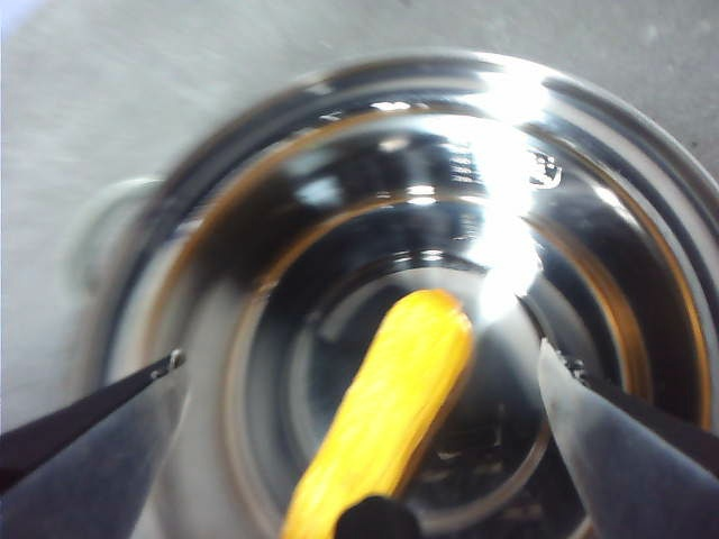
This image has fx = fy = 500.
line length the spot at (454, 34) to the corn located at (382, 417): 288 millimetres
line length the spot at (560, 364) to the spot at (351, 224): 145 millimetres
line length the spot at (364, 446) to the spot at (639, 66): 292 millimetres
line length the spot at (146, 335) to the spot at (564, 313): 179 millimetres
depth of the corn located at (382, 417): 202 millimetres
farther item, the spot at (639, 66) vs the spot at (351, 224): The spot at (639, 66)
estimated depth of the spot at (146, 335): 202 millimetres
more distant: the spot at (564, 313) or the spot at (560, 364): The spot at (564, 313)
